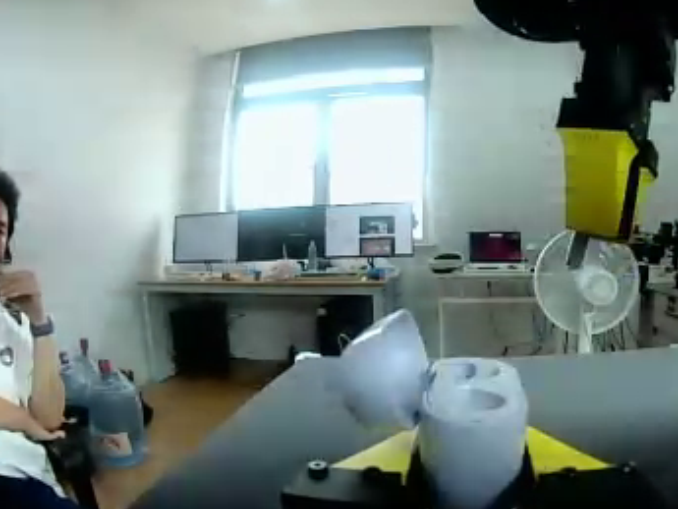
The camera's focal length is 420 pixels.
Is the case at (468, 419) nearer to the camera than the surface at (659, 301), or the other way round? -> the case at (468, 419)
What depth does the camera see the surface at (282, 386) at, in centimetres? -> around 56.2 cm
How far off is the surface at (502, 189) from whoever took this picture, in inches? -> around 102.8 in
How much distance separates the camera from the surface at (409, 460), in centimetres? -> around 9.3 cm
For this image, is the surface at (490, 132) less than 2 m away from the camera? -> no
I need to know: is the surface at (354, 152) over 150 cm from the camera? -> yes
